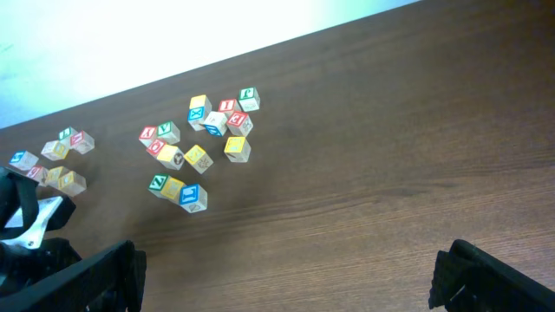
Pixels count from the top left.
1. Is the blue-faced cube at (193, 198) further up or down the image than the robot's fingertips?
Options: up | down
up
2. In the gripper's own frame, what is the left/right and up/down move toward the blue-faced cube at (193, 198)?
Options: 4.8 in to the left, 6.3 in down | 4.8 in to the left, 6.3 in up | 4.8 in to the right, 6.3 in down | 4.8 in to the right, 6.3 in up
4.8 in to the left, 6.3 in down
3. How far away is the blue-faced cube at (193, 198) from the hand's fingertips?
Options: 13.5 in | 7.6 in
13.5 in
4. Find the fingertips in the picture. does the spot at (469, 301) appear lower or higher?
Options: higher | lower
lower
